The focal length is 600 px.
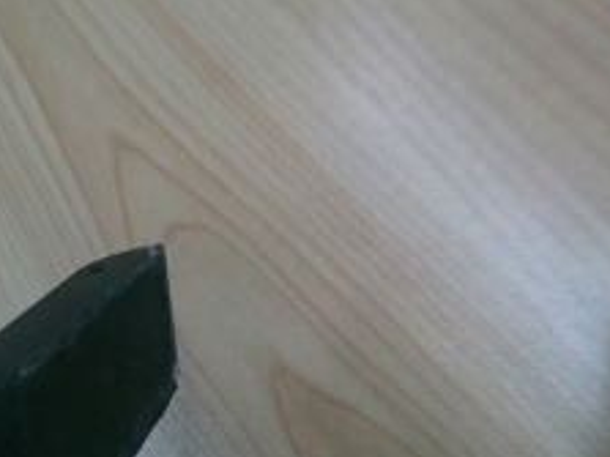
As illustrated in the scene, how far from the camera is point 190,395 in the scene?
0.13 metres

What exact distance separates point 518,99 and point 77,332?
107 millimetres

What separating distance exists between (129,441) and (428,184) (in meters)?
0.08

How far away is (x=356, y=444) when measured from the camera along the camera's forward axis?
0.12 meters

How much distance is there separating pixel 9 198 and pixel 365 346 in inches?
3.79

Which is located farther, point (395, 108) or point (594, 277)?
point (395, 108)

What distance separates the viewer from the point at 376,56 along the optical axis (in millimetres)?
148

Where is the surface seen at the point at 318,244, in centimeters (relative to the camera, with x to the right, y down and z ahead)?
(0.4, 0.4, 13.3)

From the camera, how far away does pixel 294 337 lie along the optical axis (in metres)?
0.13

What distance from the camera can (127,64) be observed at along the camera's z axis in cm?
16.5

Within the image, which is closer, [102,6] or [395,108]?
[395,108]

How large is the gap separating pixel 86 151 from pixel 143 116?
0.02 meters

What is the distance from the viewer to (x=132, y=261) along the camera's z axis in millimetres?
90

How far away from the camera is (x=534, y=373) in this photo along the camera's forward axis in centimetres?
11.3

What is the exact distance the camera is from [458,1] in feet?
0.49

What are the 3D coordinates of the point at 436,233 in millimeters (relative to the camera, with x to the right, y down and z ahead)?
(29, 1, 128)

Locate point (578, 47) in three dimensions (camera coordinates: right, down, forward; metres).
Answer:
(0.066, -0.044, 0.136)

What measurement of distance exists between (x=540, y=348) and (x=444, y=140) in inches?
2.03

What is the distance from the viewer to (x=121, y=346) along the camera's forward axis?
8.0 centimetres

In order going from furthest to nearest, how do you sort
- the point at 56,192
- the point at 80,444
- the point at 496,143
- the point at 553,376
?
1. the point at 56,192
2. the point at 496,143
3. the point at 553,376
4. the point at 80,444

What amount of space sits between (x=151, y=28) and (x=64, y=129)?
36 millimetres

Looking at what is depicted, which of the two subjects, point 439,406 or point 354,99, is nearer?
point 439,406

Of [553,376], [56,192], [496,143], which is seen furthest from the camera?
[56,192]
